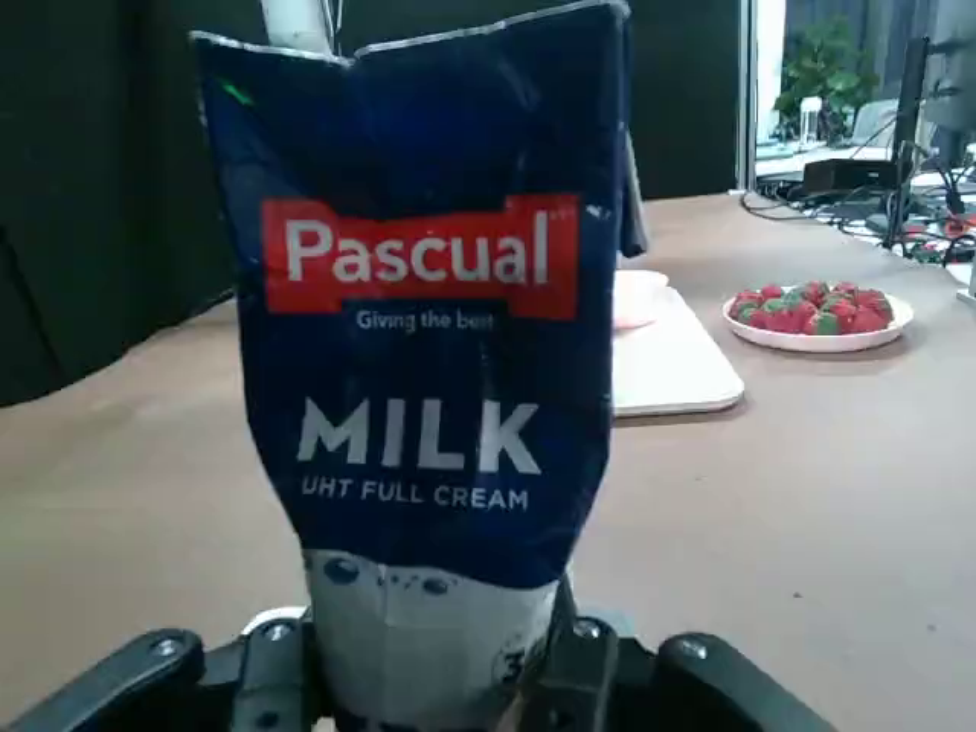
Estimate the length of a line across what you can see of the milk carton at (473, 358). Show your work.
Physical size ≈ 5.4 cm
Edge pixels: (242, 375), (612, 348)
Size in pixels = sqrt((612 - 242)^2 + (375 - 348)^2) = 371 px
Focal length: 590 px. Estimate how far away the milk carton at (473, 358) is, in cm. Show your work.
Depth = focal length * physical size / size in pixels = 590 * 5.4 / 371 = 8.6 cm
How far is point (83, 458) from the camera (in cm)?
56.8
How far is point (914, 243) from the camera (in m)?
0.91
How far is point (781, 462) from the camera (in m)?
0.42
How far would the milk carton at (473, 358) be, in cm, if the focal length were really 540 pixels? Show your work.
Depth = focal length * physical size / size in pixels = 540 * 5.4 / 371 = 7.9 cm
